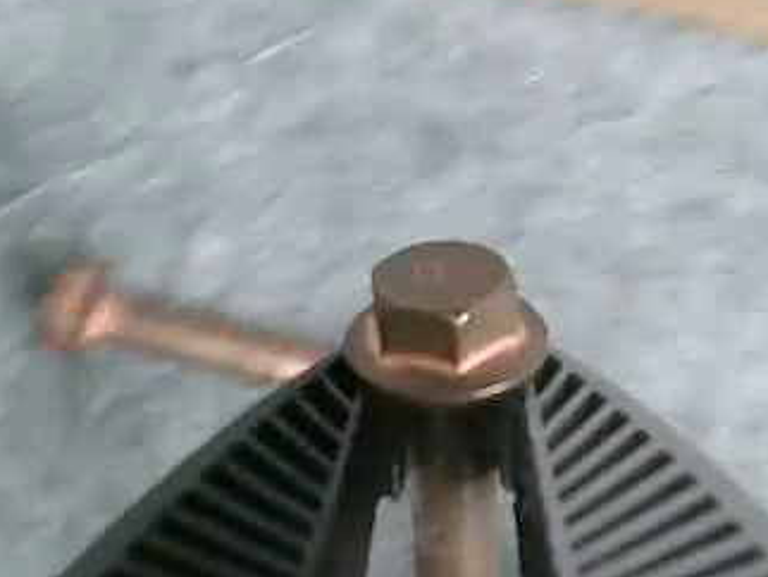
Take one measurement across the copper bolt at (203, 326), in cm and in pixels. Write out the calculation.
Actual span: about 4.8 cm
Edge pixels: (43, 302), (304, 341)
Span in the image = sqrt((304 - 43)^2 + (341 - 302)^2) = 264 px
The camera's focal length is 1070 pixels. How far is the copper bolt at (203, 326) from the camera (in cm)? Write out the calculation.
Distance from the camera = focal length * actual span / span in the image = 1070 * 4.8 / 264 = 19.5 cm
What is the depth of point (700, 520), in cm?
9.3
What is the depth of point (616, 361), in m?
0.234
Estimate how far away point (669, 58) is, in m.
0.256
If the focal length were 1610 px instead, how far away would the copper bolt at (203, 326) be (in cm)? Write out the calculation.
Distance from the camera = focal length * actual span / span in the image = 1610 * 4.8 / 264 = 29.3 cm
